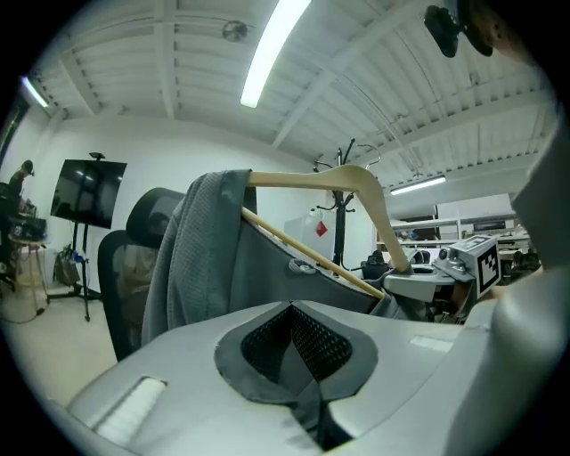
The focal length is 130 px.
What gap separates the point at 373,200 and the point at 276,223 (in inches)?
69.98

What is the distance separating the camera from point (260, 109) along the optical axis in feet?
4.758

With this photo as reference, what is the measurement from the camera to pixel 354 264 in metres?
2.504

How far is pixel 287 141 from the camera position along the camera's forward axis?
204.1cm

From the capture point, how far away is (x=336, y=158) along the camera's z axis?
2305 millimetres

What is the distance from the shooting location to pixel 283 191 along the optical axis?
2.002 m

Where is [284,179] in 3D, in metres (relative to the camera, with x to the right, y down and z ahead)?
(-0.005, -0.072, 0.184)

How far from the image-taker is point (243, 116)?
154.5cm

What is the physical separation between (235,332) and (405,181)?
12.577 feet

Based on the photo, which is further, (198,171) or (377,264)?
(377,264)

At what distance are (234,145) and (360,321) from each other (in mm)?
2221

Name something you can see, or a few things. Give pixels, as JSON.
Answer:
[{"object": "cloth", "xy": [204, 258]}]

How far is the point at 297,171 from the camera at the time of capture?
215.4cm

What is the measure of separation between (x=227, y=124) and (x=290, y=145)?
1.102 meters

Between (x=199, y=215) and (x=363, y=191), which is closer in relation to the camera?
(x=199, y=215)

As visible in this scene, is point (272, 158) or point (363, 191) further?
point (272, 158)

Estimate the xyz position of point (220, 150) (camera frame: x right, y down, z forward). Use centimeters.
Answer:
(-93.3, -111.0, 159.1)

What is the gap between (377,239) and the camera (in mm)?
3037
